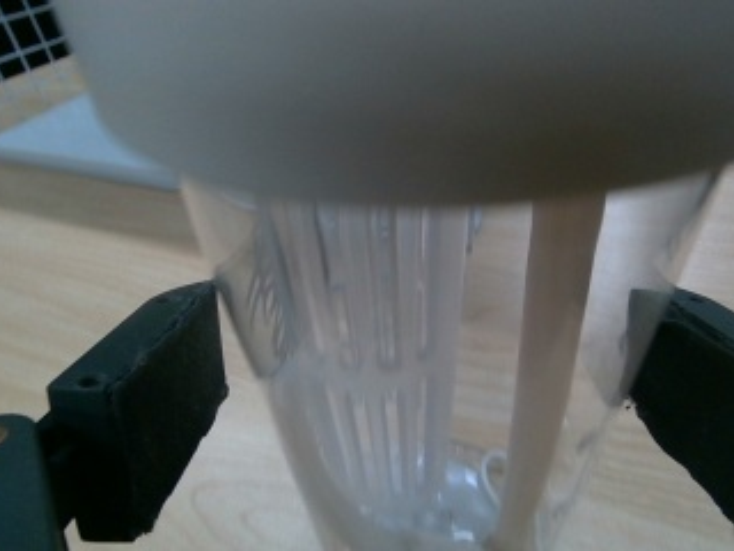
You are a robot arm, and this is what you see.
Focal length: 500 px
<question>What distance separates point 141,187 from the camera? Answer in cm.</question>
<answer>34.9cm</answer>
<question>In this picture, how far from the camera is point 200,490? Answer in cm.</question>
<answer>17.7cm</answer>
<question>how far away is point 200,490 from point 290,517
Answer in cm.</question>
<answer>3.6cm</answer>
